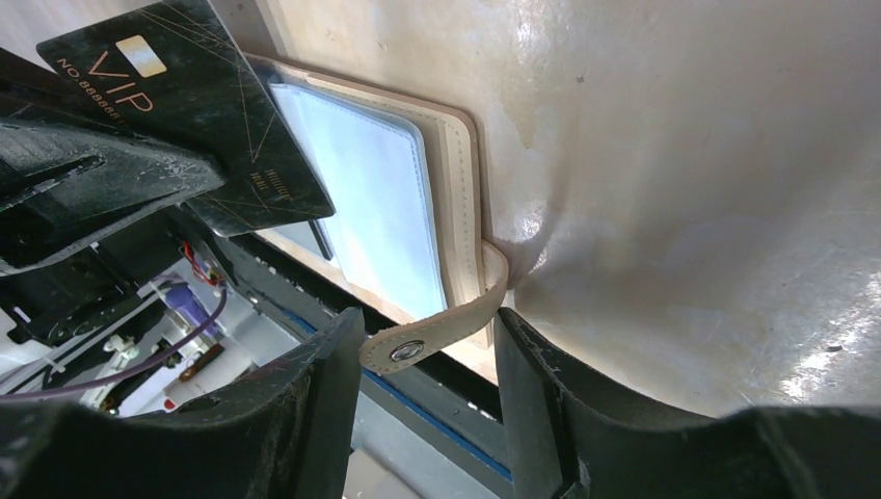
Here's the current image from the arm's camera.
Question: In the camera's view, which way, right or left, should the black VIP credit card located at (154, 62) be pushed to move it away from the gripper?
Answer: Left.

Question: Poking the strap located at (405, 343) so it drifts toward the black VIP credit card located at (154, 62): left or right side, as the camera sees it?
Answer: Right.

